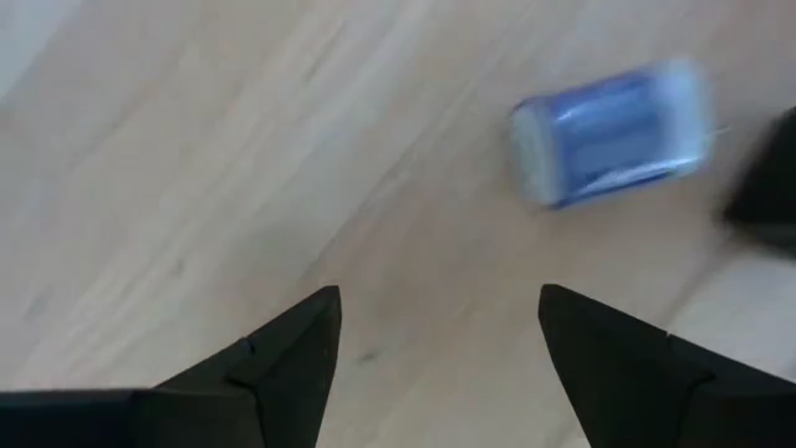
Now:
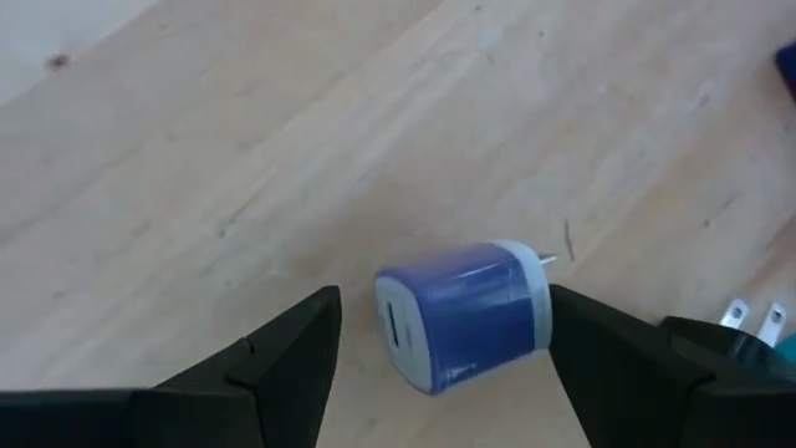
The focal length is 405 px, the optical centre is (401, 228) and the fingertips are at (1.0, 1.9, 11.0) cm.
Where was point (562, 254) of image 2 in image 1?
[674, 58]
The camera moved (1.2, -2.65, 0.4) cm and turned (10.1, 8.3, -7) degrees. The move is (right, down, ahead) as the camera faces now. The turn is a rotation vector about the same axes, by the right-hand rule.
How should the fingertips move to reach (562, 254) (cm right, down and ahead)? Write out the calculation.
In image 1: (674, 58)
Lens distortion: small
Without the rotation = (674, 58) rotated by (-10.1, -8.3, 7) degrees = (598, 173)
Shift in y = 173 - 254 = -81 px
Pixels from centre = 173 - 228 = -55 px
Depth = (focal length · move down - pixels from centre · move ahead) / shift = (405 · (-2.65) - (-55) · 0.4) / (-81) = (-1073.25 - (-22)) / (-81) = -1051.25 / (-81) = 13.0 cm
Right of the camera = (x - centre x) · depth / focal length = (562 - 401) · 13.0 / 405 = 5.2 cm
Down from the camera = (y - centre y) · depth / focal length = (254 - 228) · 13.0 / 405 = 0.8 cm
Offset = (right, down, depth) - fingertips = (5.2, 0.8, 13.0) - (1.0, 1.9, 11.0) = (4.2, -1.1, 2.0) cm
Between the fingers? no
